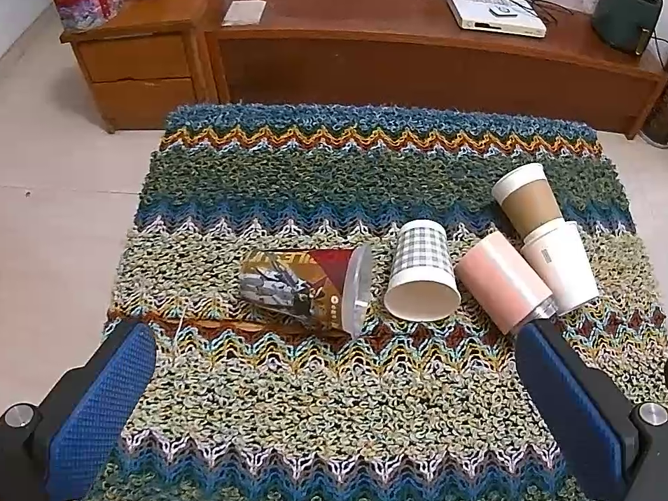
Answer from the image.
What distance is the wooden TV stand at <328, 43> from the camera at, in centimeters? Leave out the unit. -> 129.2
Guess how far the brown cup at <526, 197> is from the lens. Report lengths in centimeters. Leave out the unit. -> 43.7
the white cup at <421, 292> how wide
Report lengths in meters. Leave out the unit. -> 0.058
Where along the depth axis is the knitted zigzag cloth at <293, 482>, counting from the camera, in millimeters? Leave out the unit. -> 318
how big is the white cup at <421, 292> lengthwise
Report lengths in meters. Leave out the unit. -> 0.097
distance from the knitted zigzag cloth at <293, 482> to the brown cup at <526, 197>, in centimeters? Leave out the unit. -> 37.0
